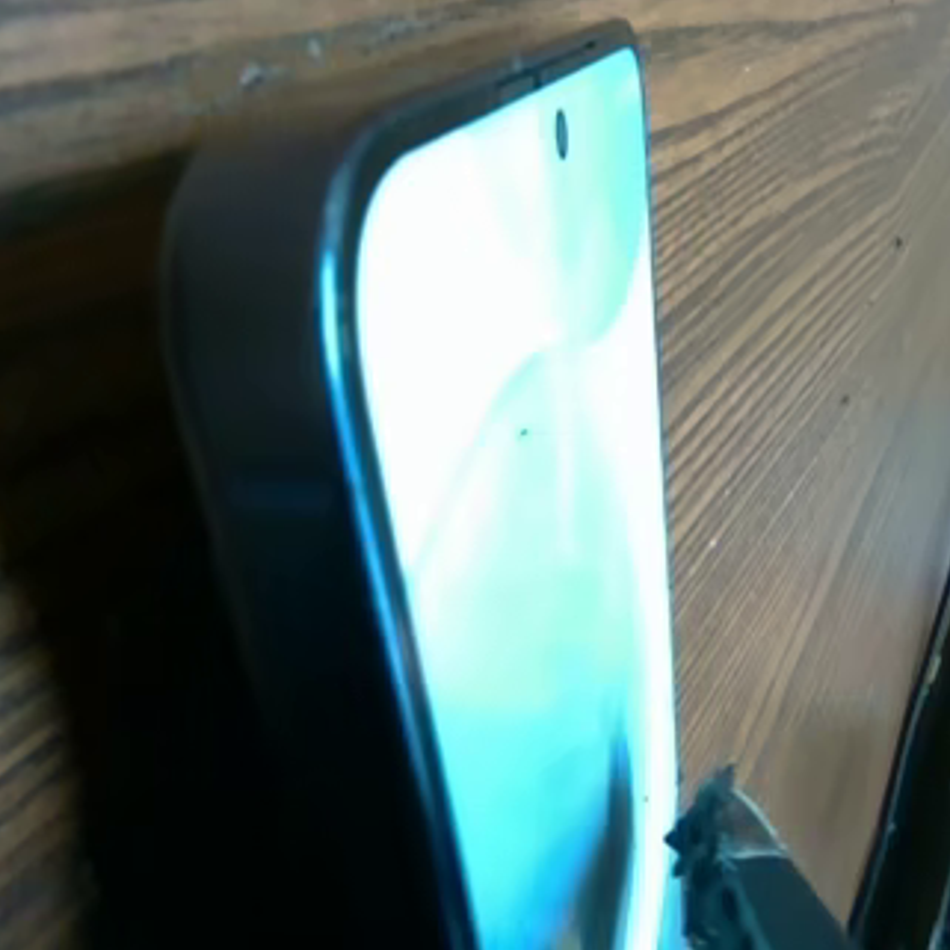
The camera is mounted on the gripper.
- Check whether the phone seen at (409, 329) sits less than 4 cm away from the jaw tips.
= No.
